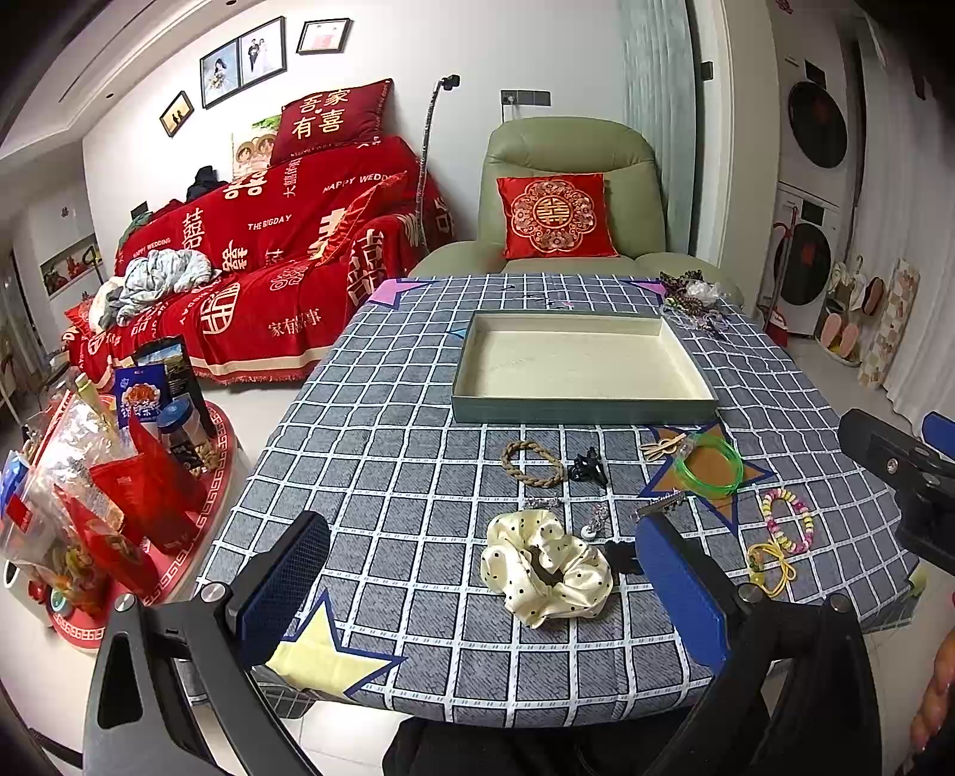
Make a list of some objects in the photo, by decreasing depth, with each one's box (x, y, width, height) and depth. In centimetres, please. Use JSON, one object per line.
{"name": "red cushion", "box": [270, 79, 123, 88], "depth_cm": 131.0}
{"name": "green armchair", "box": [411, 116, 332, 188], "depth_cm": 125.0}
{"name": "red cushion", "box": [497, 173, 121, 87], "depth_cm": 118.0}
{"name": "red cushion", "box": [316, 172, 92, 92], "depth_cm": 111.9}
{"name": "shallow rectangular box", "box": [452, 310, 265, 115], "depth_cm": 46.1}
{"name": "brown braided hair tie", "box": [500, 440, 66, 48], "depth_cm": 33.0}
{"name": "black hair claw clip", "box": [568, 446, 40, 43], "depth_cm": 31.9}
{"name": "green plastic bangle", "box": [674, 434, 70, 65], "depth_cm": 28.7}
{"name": "silver hair clip", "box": [633, 491, 53, 30], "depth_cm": 28.5}
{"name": "cream polka dot scrunchie", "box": [480, 509, 132, 119], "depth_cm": 21.9}
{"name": "yellow hair tie", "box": [747, 543, 49, 55], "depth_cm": 21.7}

